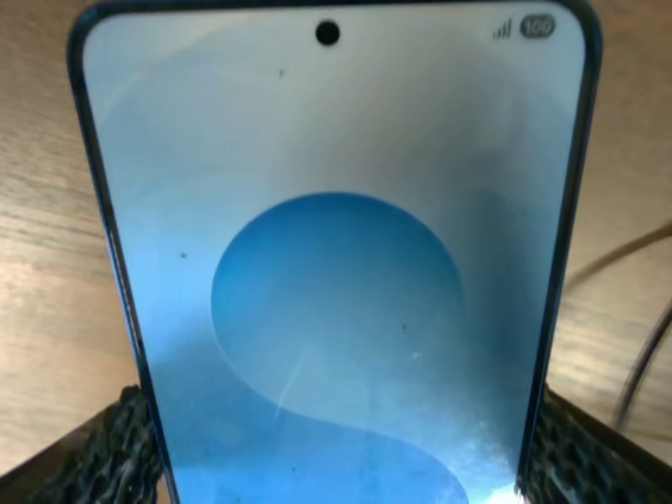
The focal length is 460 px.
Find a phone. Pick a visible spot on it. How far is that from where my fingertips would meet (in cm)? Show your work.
Where the fingertips would meet: pixel (342, 414), depth ~ 9.5 cm
Phone: pixel (335, 144), depth ~ 6.8 cm
Ahead = object depth - fingertip depth = 6.8 - 9.5 = -2.7 cm
Right of the fingertips ~ -0.1 cm
Down from the fingertips ~ -5.0 cm
Distance = sqrt(ahead**2 + right**2 + down**2) = sqrt((-2.7)**2 + (-0.1)**2 + (-5.0)**2) = 5.7 cm
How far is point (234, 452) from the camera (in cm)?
9.0
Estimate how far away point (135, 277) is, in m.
0.077
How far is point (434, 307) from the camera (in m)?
0.078
